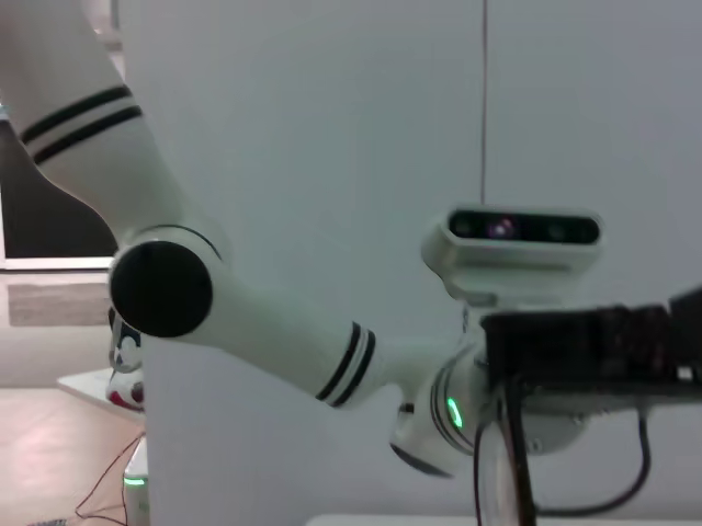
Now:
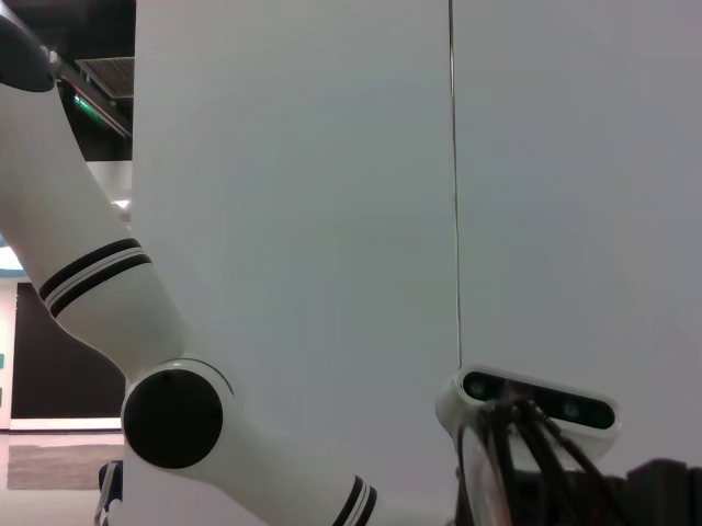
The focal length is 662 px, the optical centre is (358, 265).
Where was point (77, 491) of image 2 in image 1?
[79, 327]
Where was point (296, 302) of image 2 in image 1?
[309, 141]
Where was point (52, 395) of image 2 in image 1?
[45, 235]
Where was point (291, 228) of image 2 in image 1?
[301, 56]
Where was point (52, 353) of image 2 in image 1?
[40, 194]
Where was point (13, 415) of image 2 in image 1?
[8, 255]
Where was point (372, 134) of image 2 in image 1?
out of view
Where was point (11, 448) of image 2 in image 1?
[9, 287]
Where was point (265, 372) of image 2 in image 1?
[278, 214]
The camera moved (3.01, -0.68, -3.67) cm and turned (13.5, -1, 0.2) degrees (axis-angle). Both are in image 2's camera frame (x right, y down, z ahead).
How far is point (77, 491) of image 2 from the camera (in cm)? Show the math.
Same point in image 1: (79, 327)
Lens distortion: small
Without the rotation = (79, 327) rotated by (-13.5, 1, -0.2) degrees = (79, 491)
Shift in x = 79 - 77 = 2 px, too small to triangulate
Depth ≈ 353.9 cm
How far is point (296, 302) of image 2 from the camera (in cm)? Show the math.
Same point in image 1: (309, 141)
Lens distortion: small
Without the rotation = (309, 141) rotated by (-13.5, 1, -0.2) degrees = (321, 299)
Shift in x = 321 - 296 = 25 px
Pixels from centre = 321 - 358 = -37 px
Depth = (focal length · move right - pixels from centre · move ahead) / shift = (662 · 3.01 - (-37) · (-3.67)) / 25 = (1992.62 - 135.79) / 25 = 1856.83 / 25 = 74.3 cm
